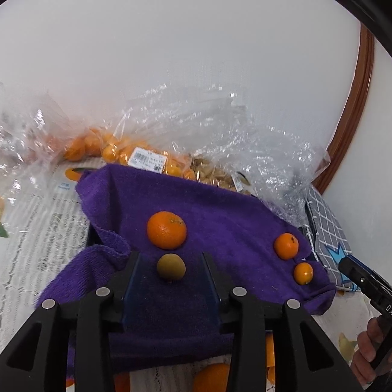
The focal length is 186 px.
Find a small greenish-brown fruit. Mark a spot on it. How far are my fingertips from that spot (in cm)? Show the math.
Where the fingertips would meet: pixel (170, 257), depth ≈ 13.1 cm
Small greenish-brown fruit: pixel (171, 268), depth ≈ 15.9 cm
Ahead = object depth − fingertip depth = 15.9 − 13.1 = 2.8 cm
Right of the fingertips ≈ 0.1 cm
Down from the fingertips ≈ 1.7 cm
Total distance = √(ahead² + right² + down²) = √(2.8² + 0.1² + 1.7²) = 3.3 cm
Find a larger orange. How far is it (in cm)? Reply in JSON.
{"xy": [167, 230], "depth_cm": 17.9}
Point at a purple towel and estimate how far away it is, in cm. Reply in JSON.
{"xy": [222, 217], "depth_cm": 27.8}
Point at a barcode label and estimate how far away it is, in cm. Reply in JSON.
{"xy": [147, 159], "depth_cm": 29.8}
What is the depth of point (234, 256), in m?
0.22
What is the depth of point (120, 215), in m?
0.20
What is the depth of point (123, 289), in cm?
8.0
